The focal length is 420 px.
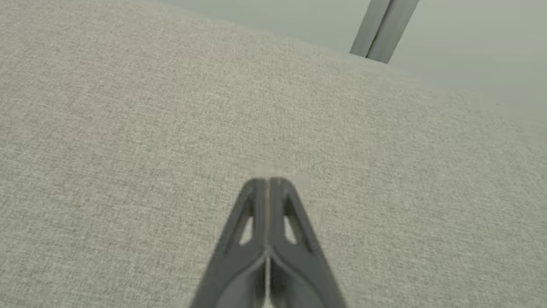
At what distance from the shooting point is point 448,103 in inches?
15.51

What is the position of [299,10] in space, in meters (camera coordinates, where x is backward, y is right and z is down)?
(-0.711, 0.046, -0.245)

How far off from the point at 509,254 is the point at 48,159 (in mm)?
265

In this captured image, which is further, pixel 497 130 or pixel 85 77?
pixel 497 130

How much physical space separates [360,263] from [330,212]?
0.111 ft

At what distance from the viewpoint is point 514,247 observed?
0.250 metres

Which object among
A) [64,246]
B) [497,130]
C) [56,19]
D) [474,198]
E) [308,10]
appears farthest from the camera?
[308,10]

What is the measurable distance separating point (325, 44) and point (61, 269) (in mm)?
651

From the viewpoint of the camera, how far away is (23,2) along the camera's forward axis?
1.124 ft

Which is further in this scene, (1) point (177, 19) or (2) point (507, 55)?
(2) point (507, 55)

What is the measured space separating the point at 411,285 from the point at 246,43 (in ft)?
0.848

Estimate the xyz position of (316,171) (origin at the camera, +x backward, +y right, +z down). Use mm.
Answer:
(-256, 27, 10)

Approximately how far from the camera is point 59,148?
21.6 centimetres

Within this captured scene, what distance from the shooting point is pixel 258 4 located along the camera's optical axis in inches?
27.75

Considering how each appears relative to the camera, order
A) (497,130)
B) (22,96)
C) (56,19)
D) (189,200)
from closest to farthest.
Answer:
(189,200)
(22,96)
(56,19)
(497,130)

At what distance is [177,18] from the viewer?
394 millimetres

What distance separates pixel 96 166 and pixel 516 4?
0.748m

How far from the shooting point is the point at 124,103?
0.259 m

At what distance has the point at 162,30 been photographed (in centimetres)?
35.9

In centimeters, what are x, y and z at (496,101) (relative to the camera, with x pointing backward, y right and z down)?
(-43.2, 23.0, -5.4)

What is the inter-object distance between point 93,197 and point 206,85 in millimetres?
130

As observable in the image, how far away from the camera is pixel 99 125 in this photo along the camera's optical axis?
0.781 ft

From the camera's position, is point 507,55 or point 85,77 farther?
point 507,55
